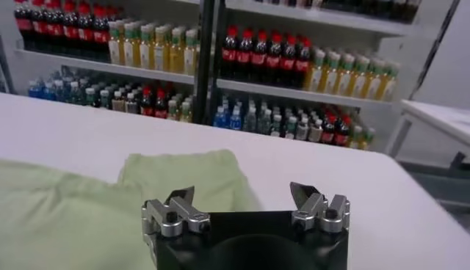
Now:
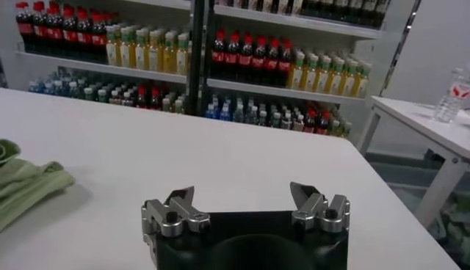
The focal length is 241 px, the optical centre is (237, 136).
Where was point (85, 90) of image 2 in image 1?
[87, 91]
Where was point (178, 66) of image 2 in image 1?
[185, 65]
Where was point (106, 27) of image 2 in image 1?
[108, 23]
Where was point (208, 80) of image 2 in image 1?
[218, 80]
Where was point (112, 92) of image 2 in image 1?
[115, 93]
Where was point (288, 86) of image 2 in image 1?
[305, 87]
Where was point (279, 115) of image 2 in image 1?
[295, 120]
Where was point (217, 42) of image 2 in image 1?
[228, 39]
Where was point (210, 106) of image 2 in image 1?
[220, 109]
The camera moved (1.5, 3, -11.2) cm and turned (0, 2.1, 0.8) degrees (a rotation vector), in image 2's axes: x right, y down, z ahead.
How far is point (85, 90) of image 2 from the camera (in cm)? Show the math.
Match in image 1: (87, 91)
Lens distortion: small
Corrected for the turn = (87, 91) rotated by (0, -2.1, -0.8) degrees = (74, 92)
Parallax in x = 74 - 85 = -11 px
Pixels from centre = 74 - 237 = -163 px
Depth = (focal length * move right - pixels from centre * move ahead) / parallax = (241 * 1.5 - (-163) * (-11.2)) / (-11) = (361.5 - 1825.6) / (-11) = -1464.1 / (-11) = 133.1 cm
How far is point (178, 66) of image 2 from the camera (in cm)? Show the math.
Match in image 1: (185, 65)
Lens distortion: small
Corrected for the turn = (185, 65) rotated by (0, -2.1, -0.8) degrees = (175, 65)
Parallax in x = 175 - 178 = -3 px, too small to triangulate
Depth by eye ≈ 127.8 cm
